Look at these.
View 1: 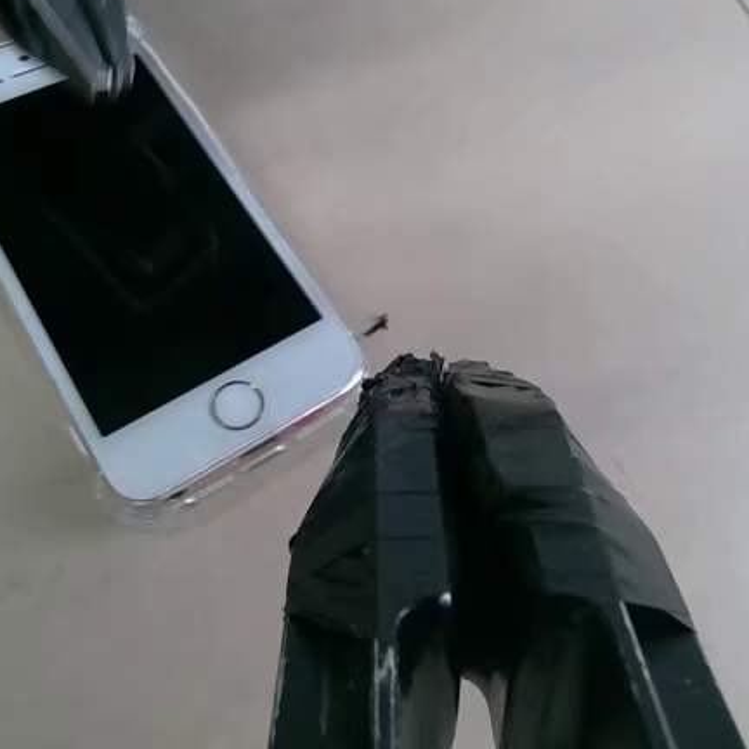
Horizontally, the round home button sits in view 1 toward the left.
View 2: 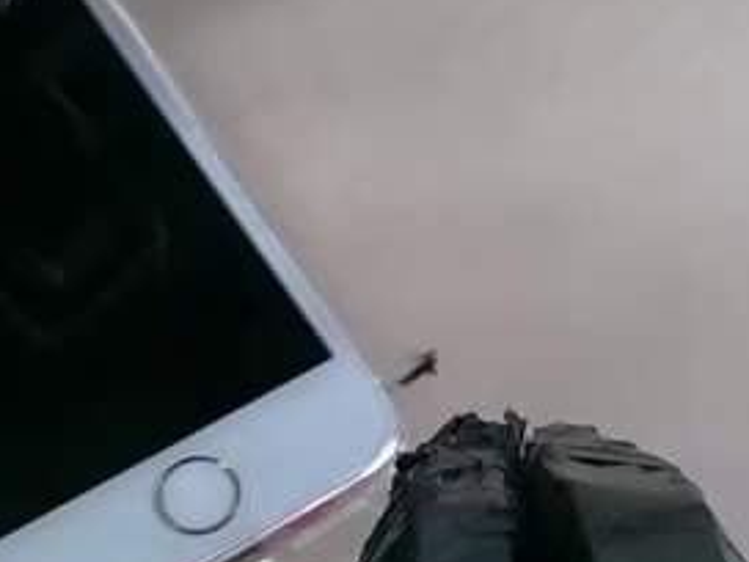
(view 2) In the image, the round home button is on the left.
